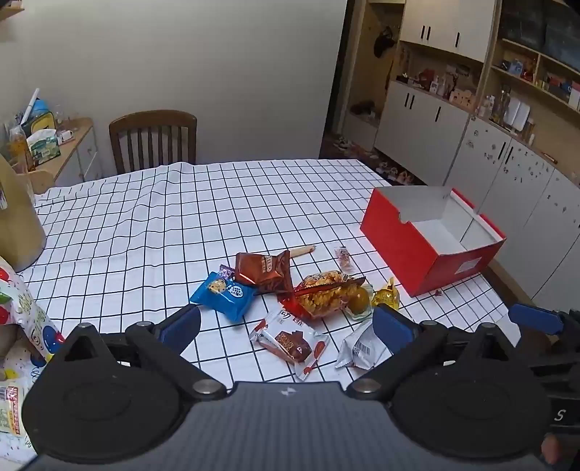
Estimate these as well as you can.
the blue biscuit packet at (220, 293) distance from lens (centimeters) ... 35.6
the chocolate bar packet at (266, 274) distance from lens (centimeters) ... 39.0
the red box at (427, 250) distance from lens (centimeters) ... 39.4
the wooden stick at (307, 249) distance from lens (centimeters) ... 49.3
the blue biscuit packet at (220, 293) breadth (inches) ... 1.9
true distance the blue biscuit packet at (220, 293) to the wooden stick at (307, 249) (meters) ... 0.194
